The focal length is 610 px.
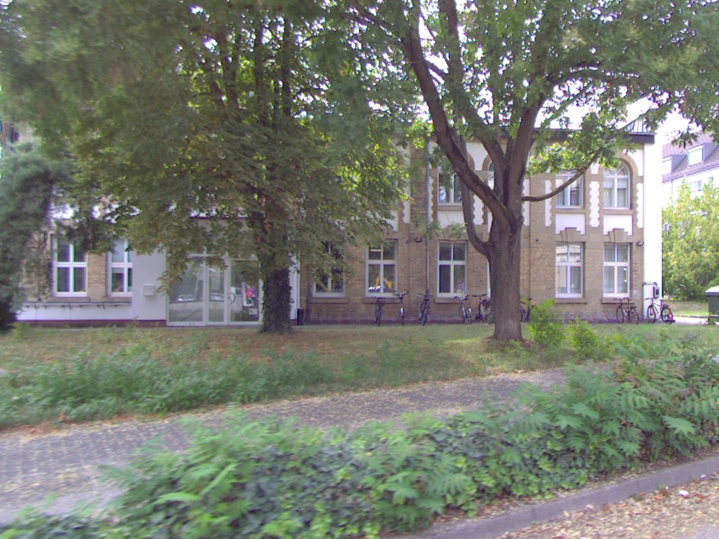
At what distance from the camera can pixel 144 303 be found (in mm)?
22536

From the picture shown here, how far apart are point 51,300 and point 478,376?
19021 millimetres

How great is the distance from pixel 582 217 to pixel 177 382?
69.9 feet

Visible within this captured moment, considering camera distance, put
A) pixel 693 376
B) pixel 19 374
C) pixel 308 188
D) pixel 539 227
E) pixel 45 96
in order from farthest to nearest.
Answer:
pixel 539 227 → pixel 308 188 → pixel 19 374 → pixel 45 96 → pixel 693 376

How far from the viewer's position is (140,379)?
7.04 m

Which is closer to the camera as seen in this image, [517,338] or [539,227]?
[517,338]

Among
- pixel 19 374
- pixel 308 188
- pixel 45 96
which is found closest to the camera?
pixel 45 96

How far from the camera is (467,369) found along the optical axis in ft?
28.9

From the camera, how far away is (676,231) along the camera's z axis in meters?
41.1

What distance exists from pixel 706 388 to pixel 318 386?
183 inches

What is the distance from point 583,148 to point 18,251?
14.5 meters

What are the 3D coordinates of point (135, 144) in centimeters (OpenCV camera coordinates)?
(-316, -172, 928)

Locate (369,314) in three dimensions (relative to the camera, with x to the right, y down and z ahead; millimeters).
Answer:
(414, 1626, 23007)

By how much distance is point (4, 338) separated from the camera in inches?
601

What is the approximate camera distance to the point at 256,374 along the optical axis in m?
7.56

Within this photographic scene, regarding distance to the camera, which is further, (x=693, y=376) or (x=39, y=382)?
(x=39, y=382)

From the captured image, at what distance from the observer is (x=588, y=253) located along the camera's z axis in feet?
81.1

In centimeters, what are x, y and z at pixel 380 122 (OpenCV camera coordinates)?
(19, -117, 511)

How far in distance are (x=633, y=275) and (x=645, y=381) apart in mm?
22676

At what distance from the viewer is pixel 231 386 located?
23.9 ft

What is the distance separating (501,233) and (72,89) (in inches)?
331

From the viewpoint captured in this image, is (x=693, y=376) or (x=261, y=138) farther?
(x=261, y=138)

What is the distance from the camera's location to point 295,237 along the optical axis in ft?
38.6
